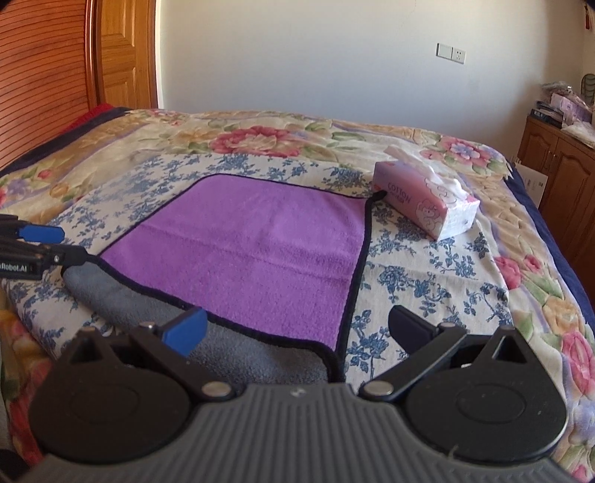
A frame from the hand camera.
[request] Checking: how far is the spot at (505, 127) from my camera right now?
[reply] ~120.7 centimeters
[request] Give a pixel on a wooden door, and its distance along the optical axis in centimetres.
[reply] (126, 56), 119.5 centimeters
